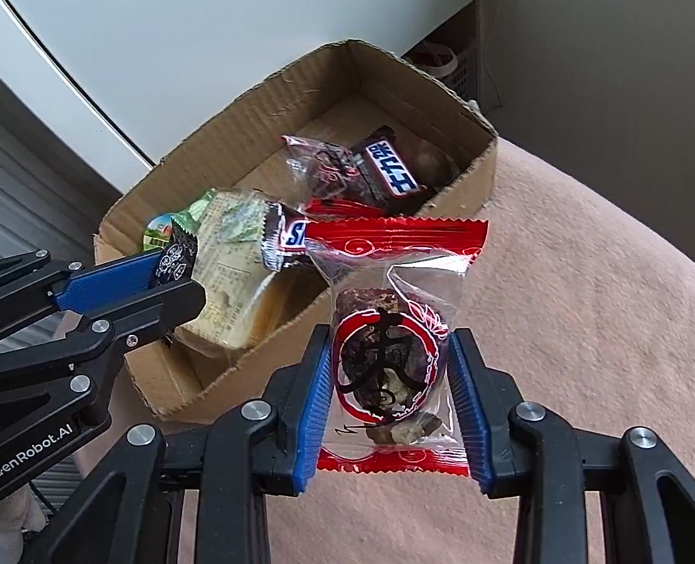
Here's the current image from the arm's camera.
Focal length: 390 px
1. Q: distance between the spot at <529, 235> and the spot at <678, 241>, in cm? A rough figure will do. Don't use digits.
Seventy-four centimetres.
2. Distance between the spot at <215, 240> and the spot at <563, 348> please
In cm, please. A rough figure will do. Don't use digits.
Twenty-three centimetres.
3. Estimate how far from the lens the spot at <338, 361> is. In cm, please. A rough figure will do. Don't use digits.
Eleven centimetres.
